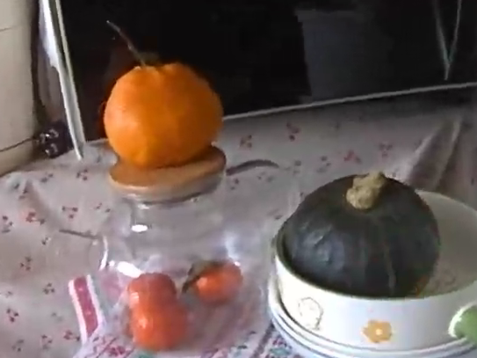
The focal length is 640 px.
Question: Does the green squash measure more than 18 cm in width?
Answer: no

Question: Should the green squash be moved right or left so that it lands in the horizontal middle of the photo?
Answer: left

